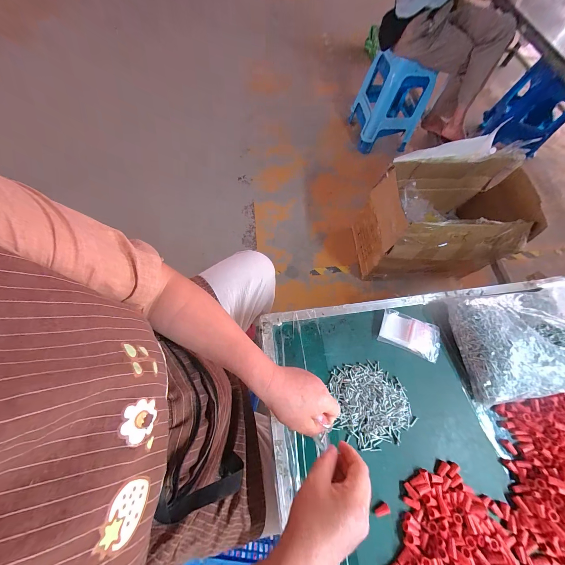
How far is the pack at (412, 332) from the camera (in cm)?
47.7
